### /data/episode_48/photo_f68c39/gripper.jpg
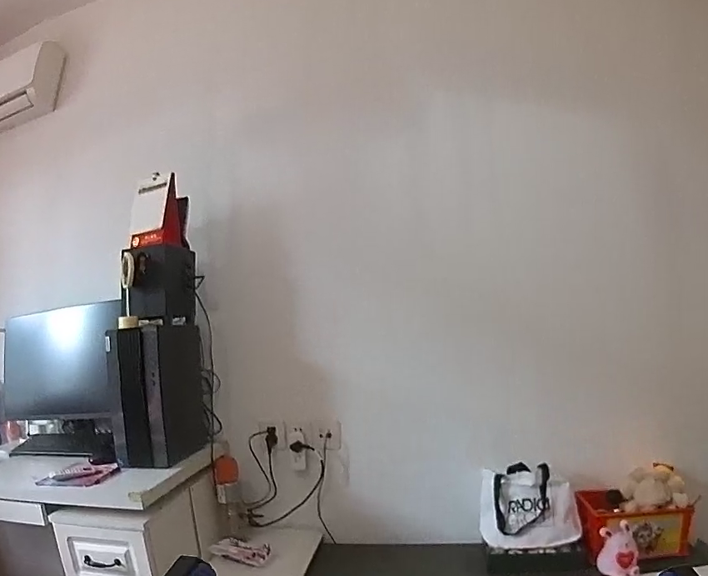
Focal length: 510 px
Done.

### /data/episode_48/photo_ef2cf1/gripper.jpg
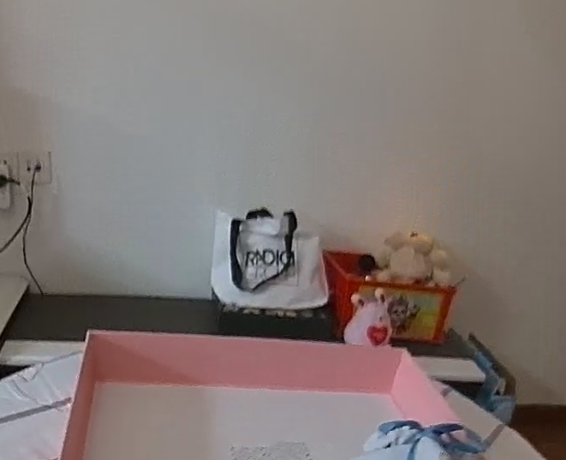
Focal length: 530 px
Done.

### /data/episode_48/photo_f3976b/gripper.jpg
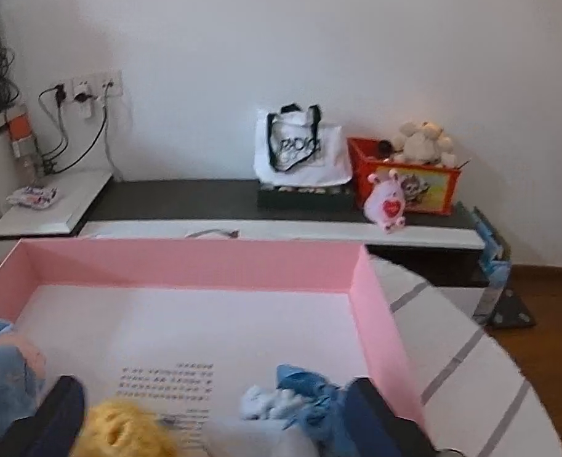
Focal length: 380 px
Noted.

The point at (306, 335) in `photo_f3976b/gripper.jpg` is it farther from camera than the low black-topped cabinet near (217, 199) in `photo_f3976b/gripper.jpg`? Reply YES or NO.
NO
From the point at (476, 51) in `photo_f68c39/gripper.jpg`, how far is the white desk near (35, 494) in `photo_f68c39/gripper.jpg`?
about 1.89 m
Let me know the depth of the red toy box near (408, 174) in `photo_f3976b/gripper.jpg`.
about 1.13 m
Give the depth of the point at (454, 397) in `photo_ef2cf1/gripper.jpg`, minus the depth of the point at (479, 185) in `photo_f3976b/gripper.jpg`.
-0.92 m
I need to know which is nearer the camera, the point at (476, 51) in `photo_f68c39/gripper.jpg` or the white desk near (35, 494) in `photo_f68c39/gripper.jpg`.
the white desk near (35, 494) in `photo_f68c39/gripper.jpg`
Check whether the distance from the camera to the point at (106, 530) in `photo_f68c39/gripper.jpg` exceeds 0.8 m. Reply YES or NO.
YES
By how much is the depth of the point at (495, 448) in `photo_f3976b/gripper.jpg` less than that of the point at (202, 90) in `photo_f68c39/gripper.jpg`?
1.59 m
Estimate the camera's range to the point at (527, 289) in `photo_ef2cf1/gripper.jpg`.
about 1.87 m
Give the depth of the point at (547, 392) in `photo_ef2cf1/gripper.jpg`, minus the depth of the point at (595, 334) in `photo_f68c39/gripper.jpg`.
0.57 m
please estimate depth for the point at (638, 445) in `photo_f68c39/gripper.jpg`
about 1.44 m
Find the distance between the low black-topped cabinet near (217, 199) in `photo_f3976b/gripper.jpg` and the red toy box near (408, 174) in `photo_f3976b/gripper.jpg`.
about 0.60 m
